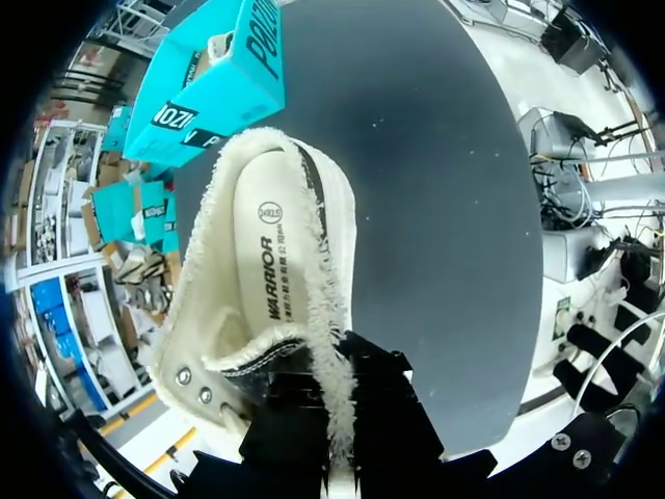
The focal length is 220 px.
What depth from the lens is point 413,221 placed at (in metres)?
0.28

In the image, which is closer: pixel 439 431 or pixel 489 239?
pixel 489 239

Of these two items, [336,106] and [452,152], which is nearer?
[452,152]

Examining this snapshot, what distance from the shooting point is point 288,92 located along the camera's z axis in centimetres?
29.3

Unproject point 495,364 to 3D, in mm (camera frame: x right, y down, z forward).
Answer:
(265, 184, 269)

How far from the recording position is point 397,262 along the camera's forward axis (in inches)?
11.47

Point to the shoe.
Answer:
(209, 313)

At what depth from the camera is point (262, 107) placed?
0.903 ft

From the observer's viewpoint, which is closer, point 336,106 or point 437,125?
point 437,125

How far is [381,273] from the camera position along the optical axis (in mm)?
298

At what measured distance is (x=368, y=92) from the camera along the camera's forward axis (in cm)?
26.6

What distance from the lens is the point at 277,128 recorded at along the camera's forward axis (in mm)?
304

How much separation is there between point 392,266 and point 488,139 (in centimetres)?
24.4

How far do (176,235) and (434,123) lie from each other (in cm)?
139.4

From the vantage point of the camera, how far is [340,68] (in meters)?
0.27

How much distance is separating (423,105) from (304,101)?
0.18 metres

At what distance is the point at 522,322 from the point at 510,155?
0.26m

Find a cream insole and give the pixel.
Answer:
(272,261)

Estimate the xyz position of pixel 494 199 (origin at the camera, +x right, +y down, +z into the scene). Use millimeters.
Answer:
(218, -79, 246)
